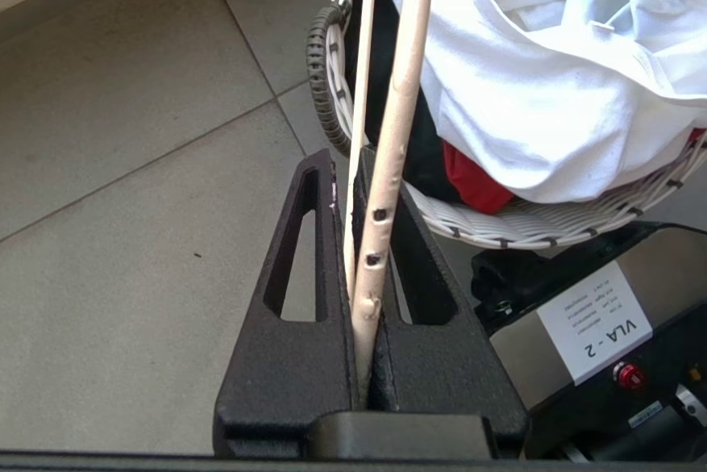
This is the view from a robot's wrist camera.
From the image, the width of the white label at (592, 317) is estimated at 106 mm.
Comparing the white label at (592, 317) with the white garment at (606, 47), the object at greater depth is the white label.
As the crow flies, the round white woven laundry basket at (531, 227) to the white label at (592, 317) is 164 mm.
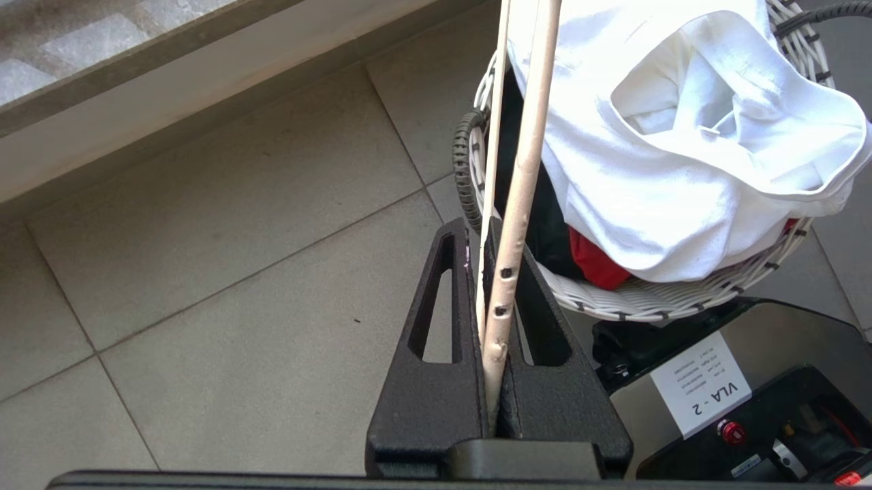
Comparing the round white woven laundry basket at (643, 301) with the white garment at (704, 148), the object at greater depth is the round white woven laundry basket.
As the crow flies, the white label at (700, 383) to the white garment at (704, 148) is 327 mm.
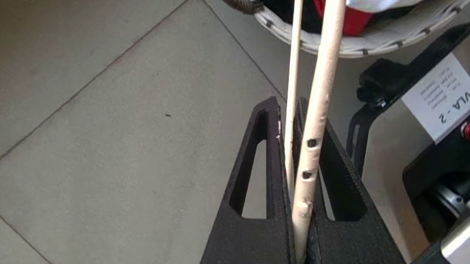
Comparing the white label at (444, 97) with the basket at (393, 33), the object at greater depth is the white label.
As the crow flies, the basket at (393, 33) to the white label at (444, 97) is 162 mm.
